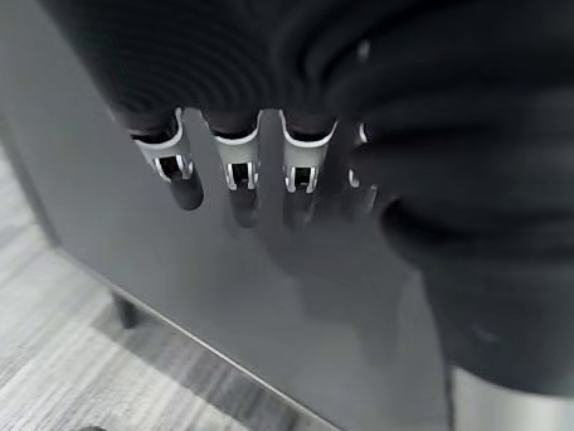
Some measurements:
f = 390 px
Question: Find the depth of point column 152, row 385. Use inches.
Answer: 23.1

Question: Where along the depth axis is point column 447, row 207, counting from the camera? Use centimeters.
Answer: 6.4

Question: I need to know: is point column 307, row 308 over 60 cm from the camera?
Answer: no

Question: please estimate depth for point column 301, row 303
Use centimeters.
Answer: 29.4

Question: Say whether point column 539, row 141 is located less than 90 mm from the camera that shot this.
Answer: yes

